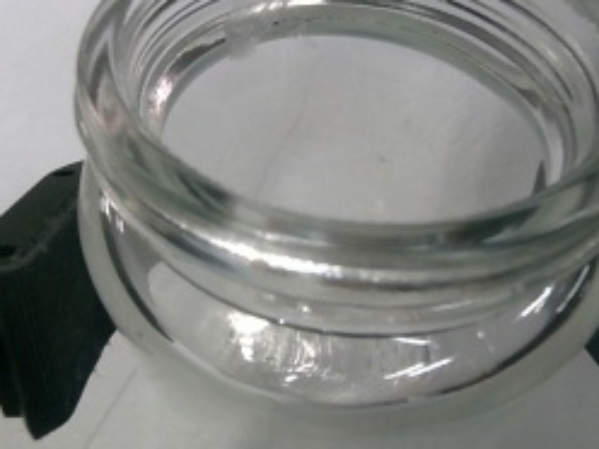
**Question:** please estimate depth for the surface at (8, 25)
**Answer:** ~284 mm

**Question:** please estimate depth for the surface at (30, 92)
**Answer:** ~253 mm

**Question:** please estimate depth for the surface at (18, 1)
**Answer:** ~297 mm

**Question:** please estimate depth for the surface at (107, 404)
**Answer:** ~169 mm

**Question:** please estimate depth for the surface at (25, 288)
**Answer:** ~71 mm

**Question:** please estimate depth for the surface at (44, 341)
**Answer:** ~75 mm

